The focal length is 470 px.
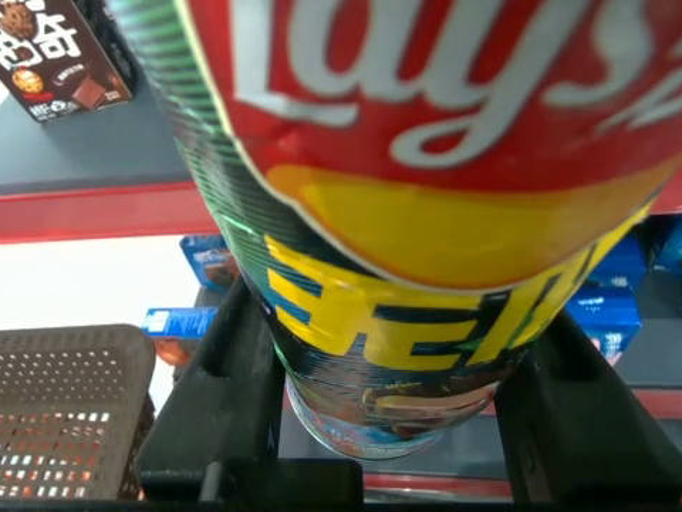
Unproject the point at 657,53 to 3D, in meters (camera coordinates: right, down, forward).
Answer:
(0.024, -0.015, 0.035)

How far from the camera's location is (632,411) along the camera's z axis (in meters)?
0.072

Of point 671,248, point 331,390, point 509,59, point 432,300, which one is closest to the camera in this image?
point 509,59

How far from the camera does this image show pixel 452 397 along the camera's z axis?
0.082m

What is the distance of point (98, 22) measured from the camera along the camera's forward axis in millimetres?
337

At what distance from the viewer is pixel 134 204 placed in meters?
0.335

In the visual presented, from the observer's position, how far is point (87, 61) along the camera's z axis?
34.7cm

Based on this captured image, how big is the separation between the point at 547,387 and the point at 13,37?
1.343 feet

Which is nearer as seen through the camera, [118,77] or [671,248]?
[118,77]

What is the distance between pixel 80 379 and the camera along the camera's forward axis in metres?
0.345

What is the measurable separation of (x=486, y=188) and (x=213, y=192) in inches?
1.23

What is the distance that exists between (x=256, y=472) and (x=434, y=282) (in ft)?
0.121

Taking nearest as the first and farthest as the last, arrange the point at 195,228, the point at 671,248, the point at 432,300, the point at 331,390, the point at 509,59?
the point at 509,59 < the point at 432,300 < the point at 331,390 < the point at 195,228 < the point at 671,248

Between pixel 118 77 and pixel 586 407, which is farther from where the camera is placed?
pixel 118 77

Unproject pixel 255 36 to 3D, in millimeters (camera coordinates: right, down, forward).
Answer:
(-7, -17, 36)

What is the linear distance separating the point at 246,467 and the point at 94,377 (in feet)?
1.085

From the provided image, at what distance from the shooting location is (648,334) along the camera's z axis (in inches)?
22.37

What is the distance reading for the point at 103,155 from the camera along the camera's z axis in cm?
34.3

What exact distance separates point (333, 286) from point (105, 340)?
12.47 inches

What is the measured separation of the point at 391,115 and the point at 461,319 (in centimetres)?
3.2

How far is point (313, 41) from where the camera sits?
0.036 meters

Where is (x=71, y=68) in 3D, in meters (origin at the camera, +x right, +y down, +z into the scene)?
(-0.205, -0.142, 0.351)

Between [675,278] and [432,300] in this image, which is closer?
[432,300]
